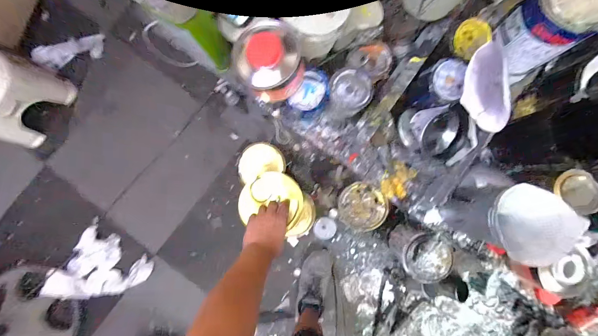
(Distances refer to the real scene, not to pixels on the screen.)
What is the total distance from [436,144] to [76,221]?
1.547m

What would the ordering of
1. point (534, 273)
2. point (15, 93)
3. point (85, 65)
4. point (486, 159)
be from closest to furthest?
1. point (534, 273)
2. point (486, 159)
3. point (15, 93)
4. point (85, 65)

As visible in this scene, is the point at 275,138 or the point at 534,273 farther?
the point at 275,138

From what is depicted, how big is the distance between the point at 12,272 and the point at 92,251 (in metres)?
0.349

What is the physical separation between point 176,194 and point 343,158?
869mm

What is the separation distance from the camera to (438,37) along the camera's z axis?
460mm

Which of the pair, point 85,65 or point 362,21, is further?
point 85,65

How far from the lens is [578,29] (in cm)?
34.8

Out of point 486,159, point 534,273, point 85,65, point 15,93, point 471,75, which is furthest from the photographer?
point 85,65

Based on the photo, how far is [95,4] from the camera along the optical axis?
1099mm

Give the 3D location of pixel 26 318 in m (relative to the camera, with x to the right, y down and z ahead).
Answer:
(-1.074, 0.593, 1.041)

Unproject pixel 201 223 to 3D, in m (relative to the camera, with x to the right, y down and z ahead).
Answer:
(-0.415, 0.235, 1.120)

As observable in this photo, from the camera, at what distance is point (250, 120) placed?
103.2 cm

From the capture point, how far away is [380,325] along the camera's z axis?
1057 mm

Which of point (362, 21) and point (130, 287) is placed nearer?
point (362, 21)

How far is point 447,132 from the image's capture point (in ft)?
1.727

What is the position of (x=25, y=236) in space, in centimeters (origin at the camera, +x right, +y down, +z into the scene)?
(-117.2, 29.3, 113.0)

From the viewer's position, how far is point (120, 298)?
1.106 m

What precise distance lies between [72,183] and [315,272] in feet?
4.018

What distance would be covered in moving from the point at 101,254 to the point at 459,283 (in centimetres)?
140.9

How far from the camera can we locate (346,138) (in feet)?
1.761

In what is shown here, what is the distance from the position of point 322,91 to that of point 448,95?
21.0 cm

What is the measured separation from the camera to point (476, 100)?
445 millimetres
